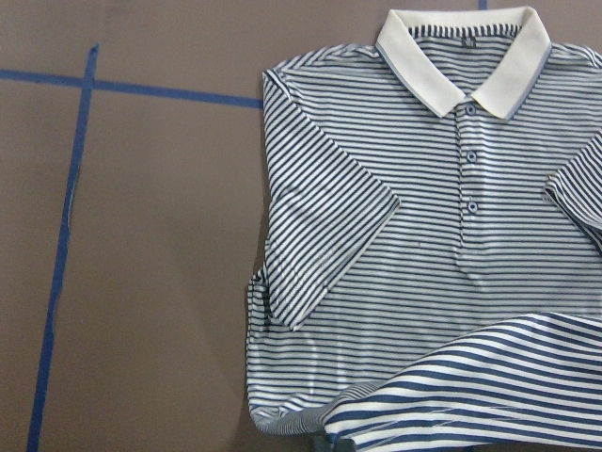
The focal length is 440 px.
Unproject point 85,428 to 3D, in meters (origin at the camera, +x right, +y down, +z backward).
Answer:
(-0.194, 0.179, -0.390)

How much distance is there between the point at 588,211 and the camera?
0.448 m

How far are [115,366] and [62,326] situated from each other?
0.200ft

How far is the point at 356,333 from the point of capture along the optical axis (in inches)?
16.47

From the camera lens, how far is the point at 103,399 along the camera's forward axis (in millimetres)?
394

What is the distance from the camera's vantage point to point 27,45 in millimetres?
430

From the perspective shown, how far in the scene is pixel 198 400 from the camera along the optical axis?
15.76 inches

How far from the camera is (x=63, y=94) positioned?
16.78 inches

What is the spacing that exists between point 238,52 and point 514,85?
0.952ft

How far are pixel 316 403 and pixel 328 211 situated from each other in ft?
0.592

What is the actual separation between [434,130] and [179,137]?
0.256m

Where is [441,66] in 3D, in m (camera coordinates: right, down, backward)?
(0.146, -0.169, -0.455)

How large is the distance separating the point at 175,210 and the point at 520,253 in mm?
344

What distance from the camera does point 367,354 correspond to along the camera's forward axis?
1.366 ft

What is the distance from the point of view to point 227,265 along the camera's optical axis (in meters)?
0.418

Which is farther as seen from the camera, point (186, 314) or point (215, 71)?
point (215, 71)

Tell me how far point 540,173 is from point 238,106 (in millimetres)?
316

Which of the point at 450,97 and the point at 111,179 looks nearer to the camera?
the point at 111,179

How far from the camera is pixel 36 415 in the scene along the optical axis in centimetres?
38.9

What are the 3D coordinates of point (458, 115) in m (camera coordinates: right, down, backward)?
(0.161, -0.116, -0.449)
